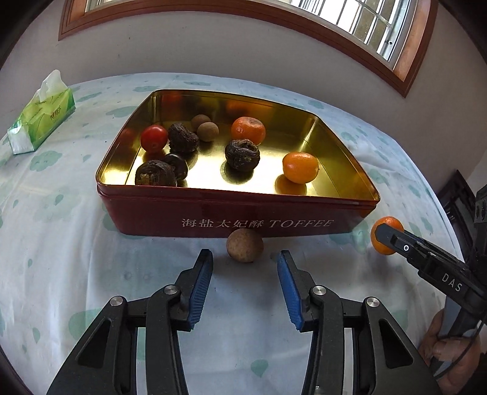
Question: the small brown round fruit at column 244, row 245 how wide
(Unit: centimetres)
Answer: approximately 2.5 centimetres

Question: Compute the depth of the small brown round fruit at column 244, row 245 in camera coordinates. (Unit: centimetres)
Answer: approximately 11.9 centimetres

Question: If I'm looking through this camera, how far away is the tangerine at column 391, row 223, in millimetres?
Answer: approximately 143 millimetres

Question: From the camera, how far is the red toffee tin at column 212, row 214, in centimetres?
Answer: approximately 11.5 centimetres

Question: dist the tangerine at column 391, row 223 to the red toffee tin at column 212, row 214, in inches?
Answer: approximately 6.6 inches

